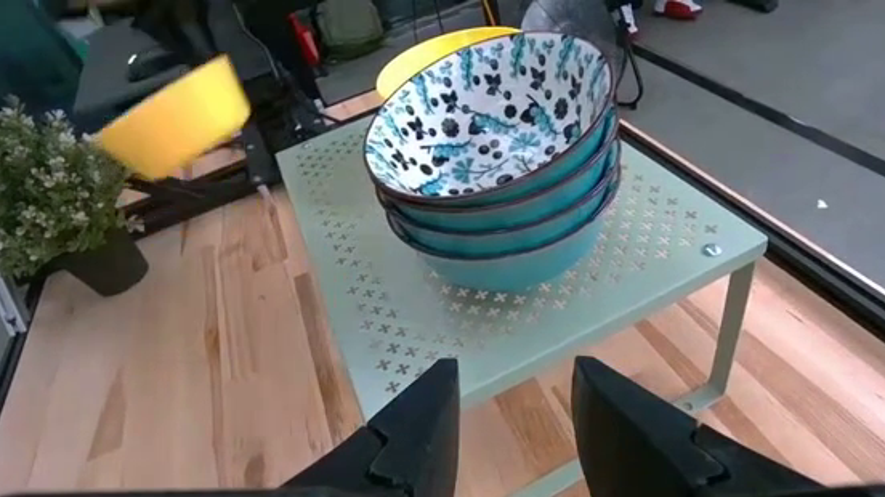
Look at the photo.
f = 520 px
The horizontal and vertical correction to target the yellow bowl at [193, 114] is 9.5 in left and 1.6 in up.
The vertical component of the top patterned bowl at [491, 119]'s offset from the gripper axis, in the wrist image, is 1.7 in up.
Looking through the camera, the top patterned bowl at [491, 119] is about 11.4 in away.
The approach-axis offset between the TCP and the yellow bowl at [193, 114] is 13.9 in.
